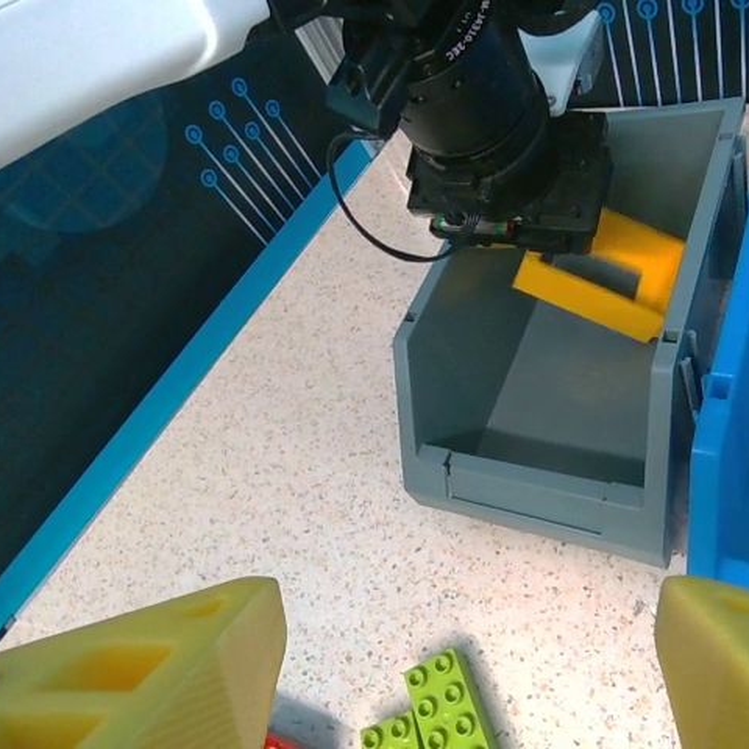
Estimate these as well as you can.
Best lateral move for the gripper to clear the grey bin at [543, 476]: left.
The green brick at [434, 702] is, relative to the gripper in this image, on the left.
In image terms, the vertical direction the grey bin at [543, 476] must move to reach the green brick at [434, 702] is down.
